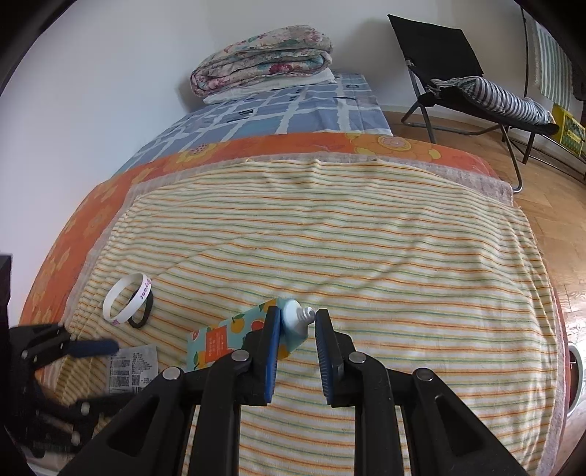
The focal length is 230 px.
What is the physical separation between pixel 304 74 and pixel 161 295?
3.664ft

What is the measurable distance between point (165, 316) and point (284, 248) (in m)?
0.12

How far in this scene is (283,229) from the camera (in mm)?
212

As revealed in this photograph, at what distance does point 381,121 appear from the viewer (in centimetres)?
42.7

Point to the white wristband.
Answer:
(126, 298)

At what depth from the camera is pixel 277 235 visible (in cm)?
20.8

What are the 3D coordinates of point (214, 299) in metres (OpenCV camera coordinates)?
(-0.066, 0.037, 0.176)

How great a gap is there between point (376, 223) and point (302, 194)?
0.282ft

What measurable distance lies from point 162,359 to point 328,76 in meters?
1.21

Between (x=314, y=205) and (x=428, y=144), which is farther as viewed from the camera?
(x=428, y=144)

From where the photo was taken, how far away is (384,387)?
0.199ft

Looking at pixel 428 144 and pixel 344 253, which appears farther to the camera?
pixel 428 144

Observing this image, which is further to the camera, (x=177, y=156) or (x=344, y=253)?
(x=177, y=156)

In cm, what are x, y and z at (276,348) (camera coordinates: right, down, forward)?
(-0.8, 3.8, 8.7)

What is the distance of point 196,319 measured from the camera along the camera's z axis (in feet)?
0.55

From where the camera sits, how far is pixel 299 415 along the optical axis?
0.12 metres

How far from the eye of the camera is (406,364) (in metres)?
0.12

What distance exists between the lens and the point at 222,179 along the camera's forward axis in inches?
11.05
